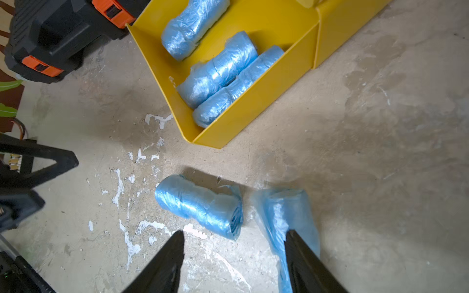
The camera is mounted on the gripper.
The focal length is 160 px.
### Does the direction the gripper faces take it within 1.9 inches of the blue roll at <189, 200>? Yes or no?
No

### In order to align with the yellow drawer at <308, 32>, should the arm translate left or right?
Right.

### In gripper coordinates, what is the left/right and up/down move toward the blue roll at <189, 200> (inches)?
Go 1.9 inches left and 1.6 inches down.

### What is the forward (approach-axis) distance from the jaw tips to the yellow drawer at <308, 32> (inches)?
It's 3.2 inches.

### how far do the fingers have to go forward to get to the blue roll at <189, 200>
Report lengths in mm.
70 millimetres or so.

